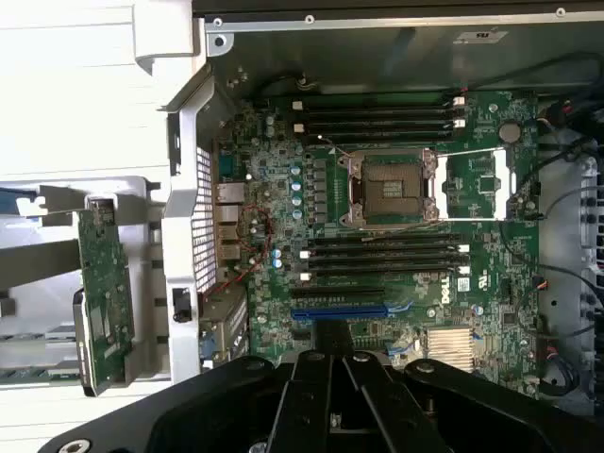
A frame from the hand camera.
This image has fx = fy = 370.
Report the depth value at the motherboard at pixel (472,283). -> About 14.2 inches.
How much distance separates the camera from pixel (163,127)? -> About 14.8 inches.
How far does pixel (327,366) lie from the point of view of this shot? -> About 4.2 inches.
Checking: how far is pixel (59,109) from my camera right now? -> About 14.8 inches.
quick q: pixel (35,363) farther from cam than pixel (451,76)? -> Yes.
Can you tell how far pixel (452,276) is from the camera? -> About 14.2 inches.
